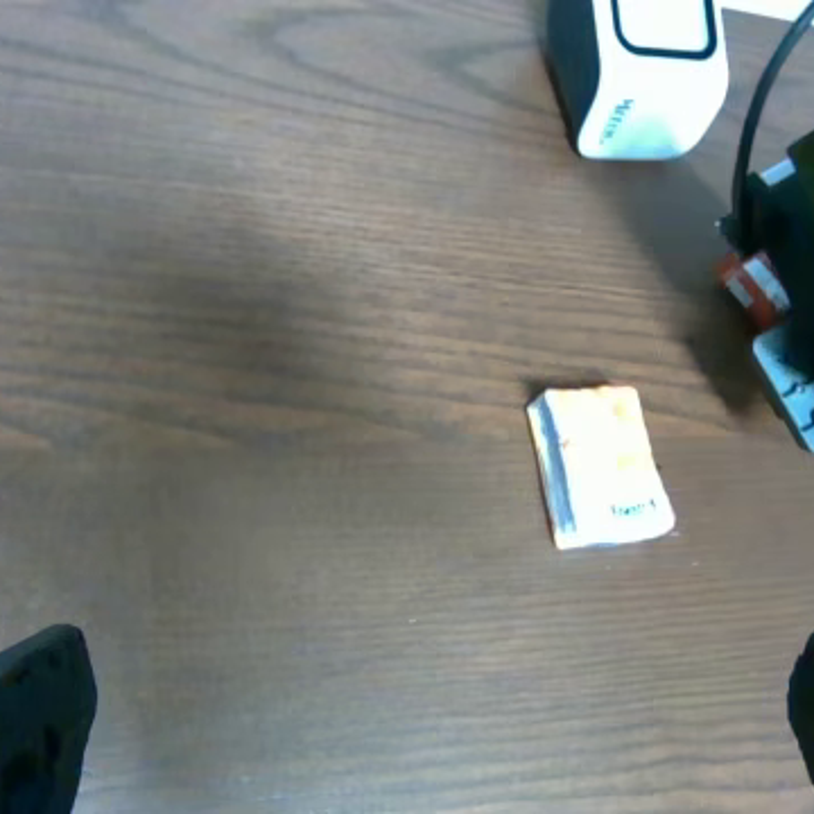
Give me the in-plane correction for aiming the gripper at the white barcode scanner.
right 11 cm, up 7 cm

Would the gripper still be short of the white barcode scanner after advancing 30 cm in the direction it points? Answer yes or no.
yes

